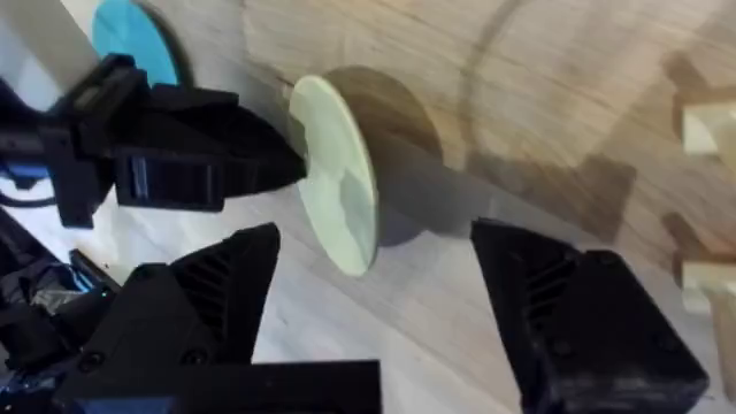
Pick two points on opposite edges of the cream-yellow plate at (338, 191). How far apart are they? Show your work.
True size ≈ 11.3 cm
Opposite edges: (313, 76), (357, 274)
Apparent size = √((357 − 313)² + (274 − 76)²) = 203 px
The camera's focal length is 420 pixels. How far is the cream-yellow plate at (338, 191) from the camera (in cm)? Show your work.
Distance from the camera = focal length × true size / apparent size = 420 × 11.3 / 203 = 23.4 cm
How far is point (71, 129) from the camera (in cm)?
19.3
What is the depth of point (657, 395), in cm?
9.9
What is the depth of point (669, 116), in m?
0.17
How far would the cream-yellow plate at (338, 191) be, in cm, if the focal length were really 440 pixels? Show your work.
Distance from the camera = focal length × true size / apparent size = 440 × 11.3 / 203 = 24.5 cm
